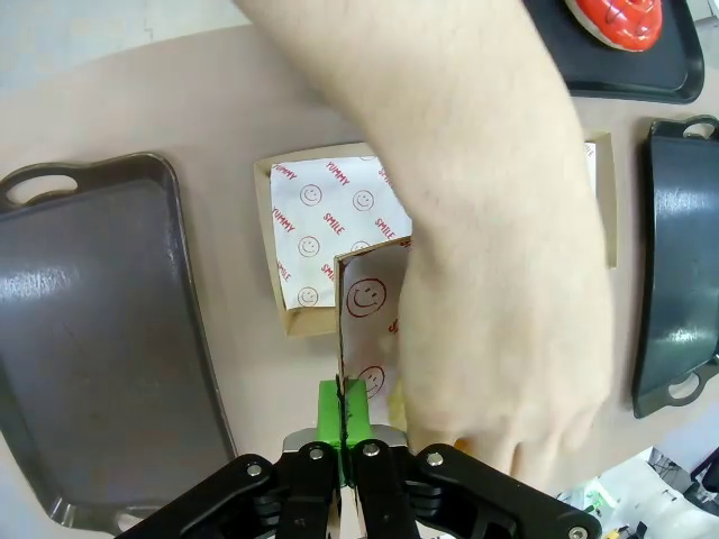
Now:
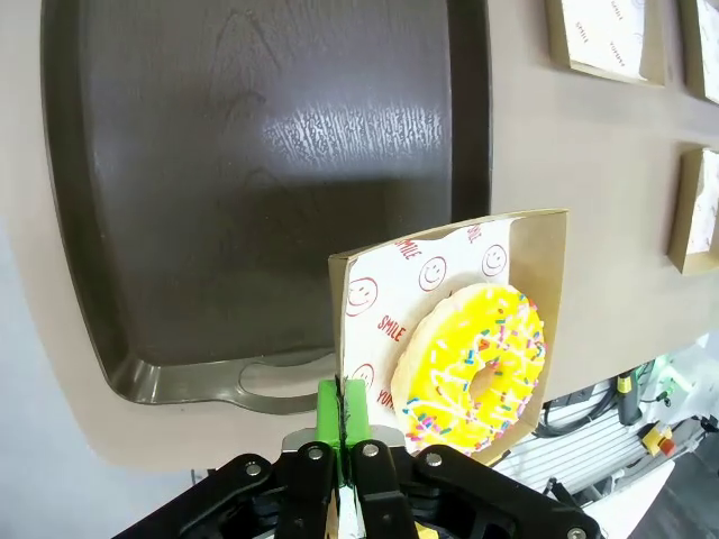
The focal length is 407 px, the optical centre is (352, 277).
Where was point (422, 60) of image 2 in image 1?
[173, 338]
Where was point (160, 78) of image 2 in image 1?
[29, 354]
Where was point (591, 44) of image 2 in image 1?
hidden
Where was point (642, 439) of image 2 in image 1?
out of view
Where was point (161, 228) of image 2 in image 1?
[53, 436]
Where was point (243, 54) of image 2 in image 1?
[66, 343]
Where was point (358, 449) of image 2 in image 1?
on the gripper
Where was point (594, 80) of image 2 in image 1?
hidden
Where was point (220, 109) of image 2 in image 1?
[63, 376]
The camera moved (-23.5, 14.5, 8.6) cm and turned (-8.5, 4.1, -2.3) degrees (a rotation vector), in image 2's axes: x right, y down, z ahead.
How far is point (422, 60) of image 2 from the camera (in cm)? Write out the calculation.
In image 1: (173, 338)
Lens distortion: too large to triangulate
Depth by eye ≈ 24.7 cm
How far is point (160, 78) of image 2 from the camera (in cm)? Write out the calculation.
In image 1: (29, 354)
Lens distortion: too large to triangulate
Depth by eye ≈ 21.7 cm
